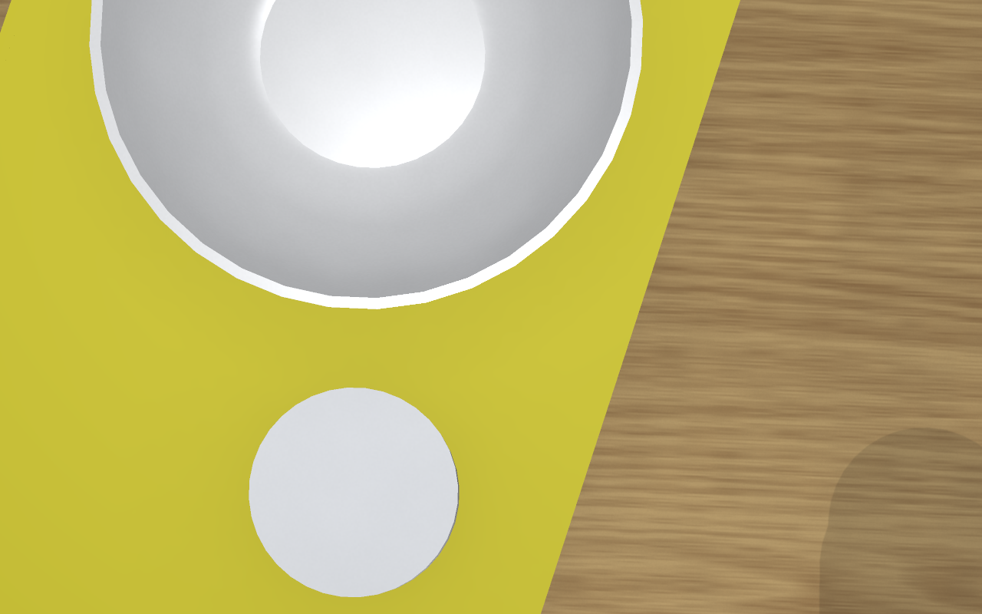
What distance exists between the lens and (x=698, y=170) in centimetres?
136.3

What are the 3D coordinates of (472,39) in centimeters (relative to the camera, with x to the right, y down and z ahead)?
(-0.5, -7.5, 85.6)

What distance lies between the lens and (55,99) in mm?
859

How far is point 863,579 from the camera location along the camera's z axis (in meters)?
1.35

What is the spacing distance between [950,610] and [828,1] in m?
0.28

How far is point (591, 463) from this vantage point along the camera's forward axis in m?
1.35

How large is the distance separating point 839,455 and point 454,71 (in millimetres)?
540

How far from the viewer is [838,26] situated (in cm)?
136.7

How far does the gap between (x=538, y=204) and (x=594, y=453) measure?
53.5cm

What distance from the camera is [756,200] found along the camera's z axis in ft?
4.47

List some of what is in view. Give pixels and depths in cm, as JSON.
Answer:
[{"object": "cap", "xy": [354, 492], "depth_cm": 82.9}]

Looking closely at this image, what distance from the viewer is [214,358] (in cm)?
85.3

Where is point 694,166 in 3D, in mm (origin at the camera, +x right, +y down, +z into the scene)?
(92, -63, 1363)

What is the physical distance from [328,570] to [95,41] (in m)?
0.16

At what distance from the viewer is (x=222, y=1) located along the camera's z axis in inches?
33.59
